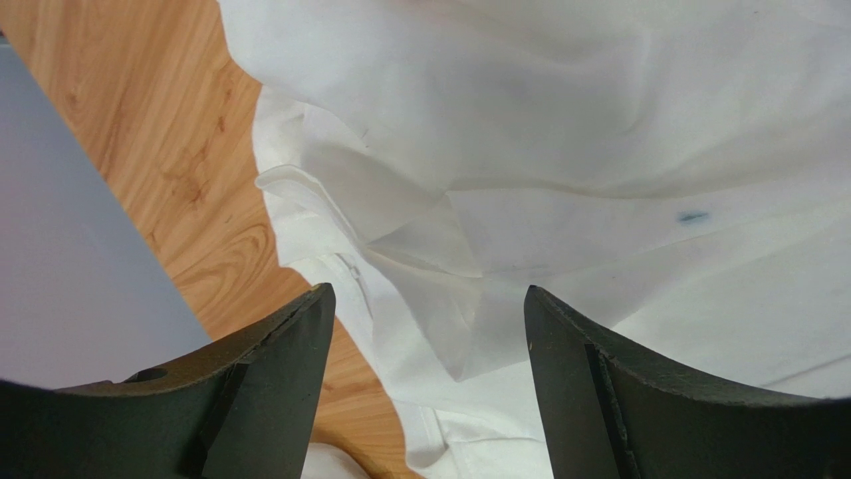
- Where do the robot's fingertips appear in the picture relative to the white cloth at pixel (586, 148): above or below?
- below
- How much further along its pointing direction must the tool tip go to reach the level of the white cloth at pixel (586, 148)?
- 4.4 centimeters
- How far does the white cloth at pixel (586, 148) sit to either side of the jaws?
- 5.6 centimeters to the right
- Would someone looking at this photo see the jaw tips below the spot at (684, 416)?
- no
